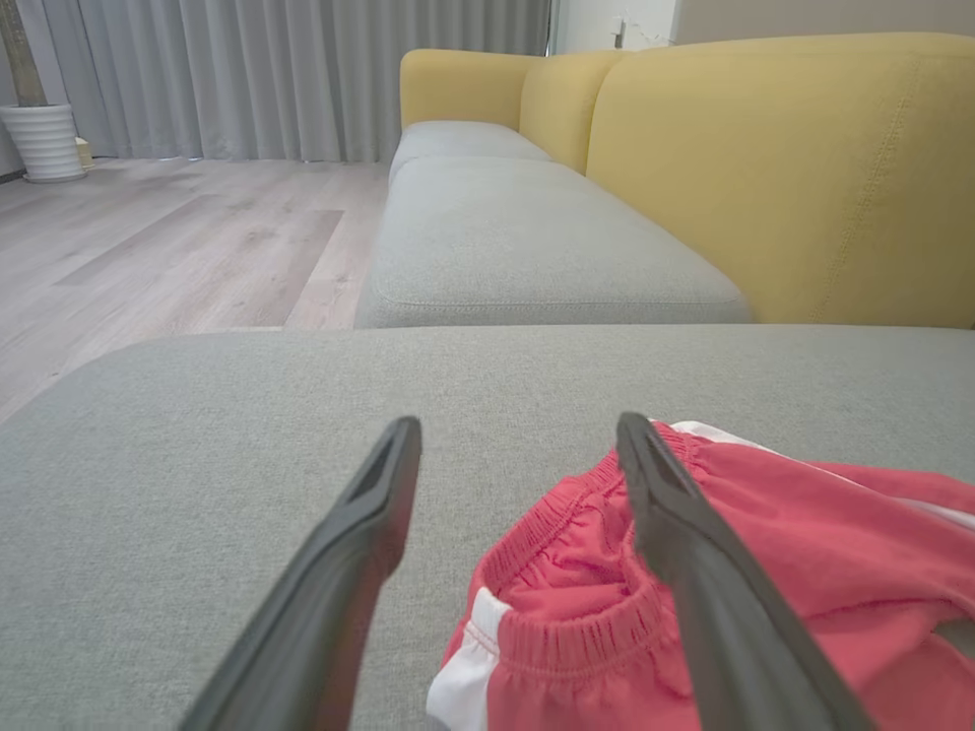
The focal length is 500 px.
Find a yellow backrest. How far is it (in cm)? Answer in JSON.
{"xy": [838, 158], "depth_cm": 61.2}
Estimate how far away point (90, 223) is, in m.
1.937
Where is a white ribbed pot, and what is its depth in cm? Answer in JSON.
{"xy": [40, 125], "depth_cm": 241.5}
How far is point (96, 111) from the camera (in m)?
3.042
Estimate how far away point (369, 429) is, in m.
0.322
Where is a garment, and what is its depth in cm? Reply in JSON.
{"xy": [897, 551], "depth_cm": 22.2}
